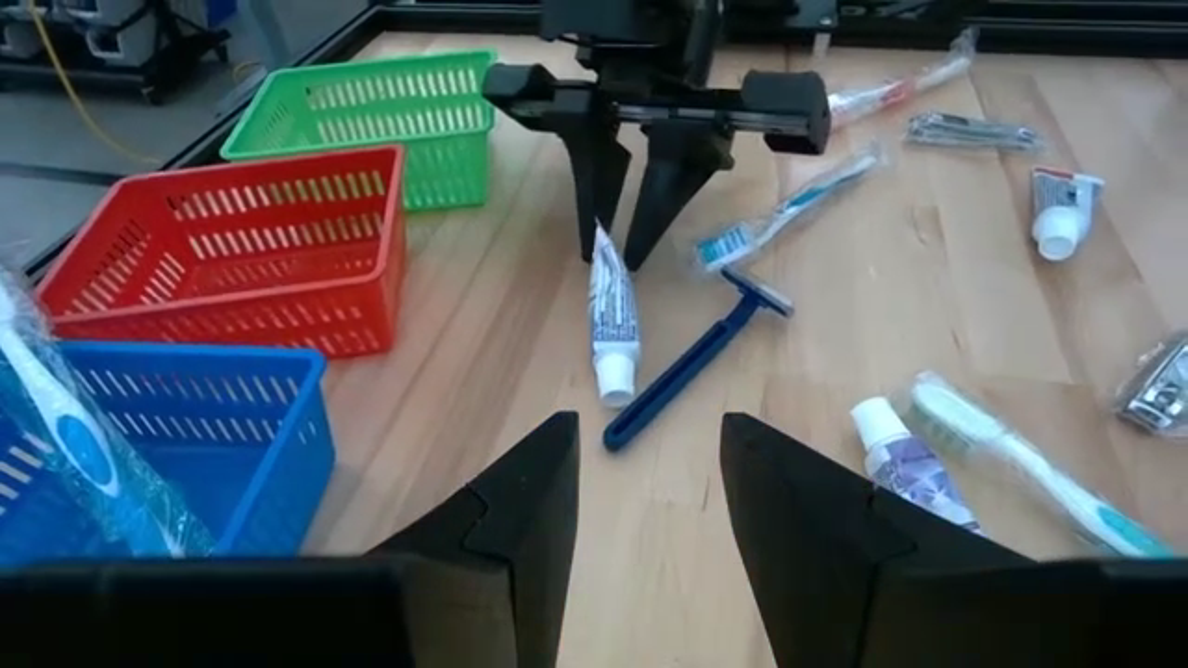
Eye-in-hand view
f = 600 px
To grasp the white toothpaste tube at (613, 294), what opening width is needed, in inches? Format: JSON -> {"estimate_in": 0.9}
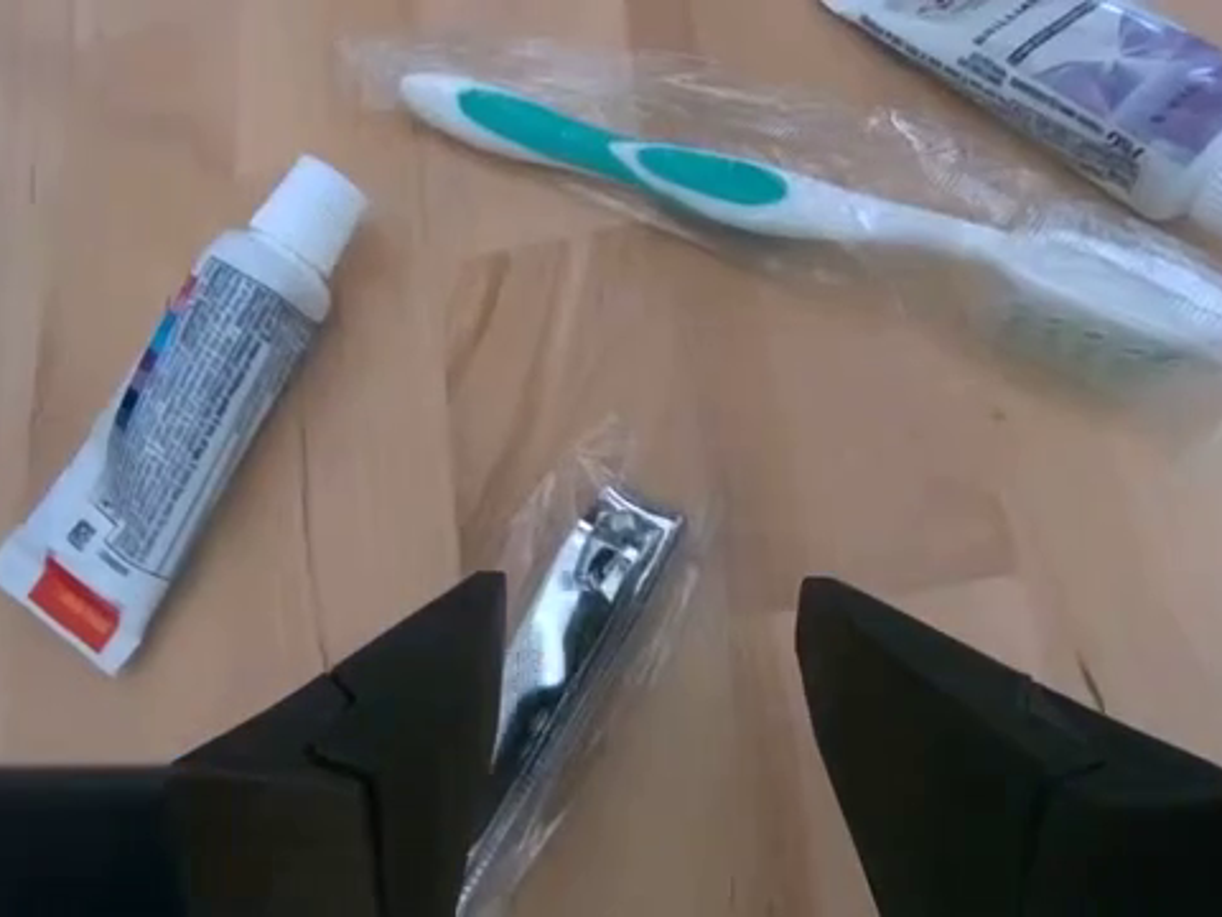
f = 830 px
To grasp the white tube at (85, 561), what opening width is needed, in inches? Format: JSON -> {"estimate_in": 1.0}
